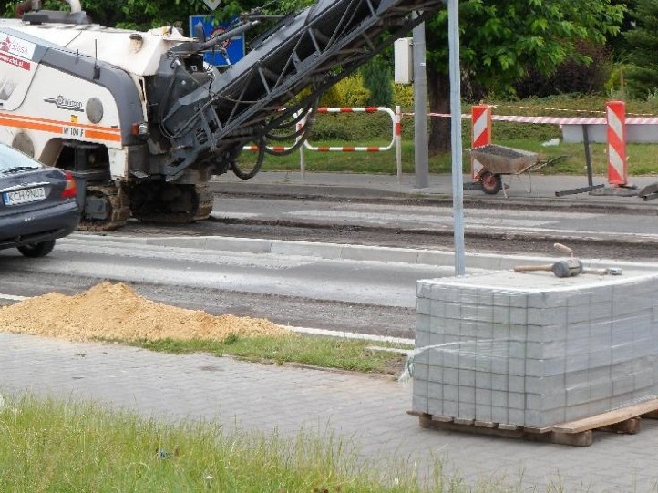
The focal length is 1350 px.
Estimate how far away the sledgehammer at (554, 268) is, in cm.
756.6
